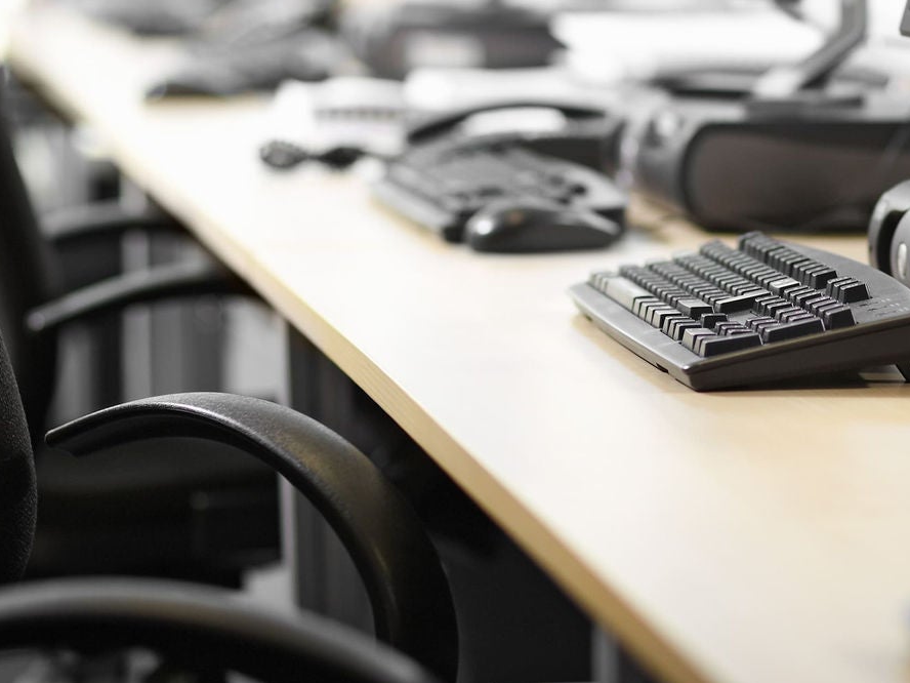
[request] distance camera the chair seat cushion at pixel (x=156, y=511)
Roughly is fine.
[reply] approximately 263 centimetres
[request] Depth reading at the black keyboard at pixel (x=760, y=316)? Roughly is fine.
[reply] approximately 211 centimetres
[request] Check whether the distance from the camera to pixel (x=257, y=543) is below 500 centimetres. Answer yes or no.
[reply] yes
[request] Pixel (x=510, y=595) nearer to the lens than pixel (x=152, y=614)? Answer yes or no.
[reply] no
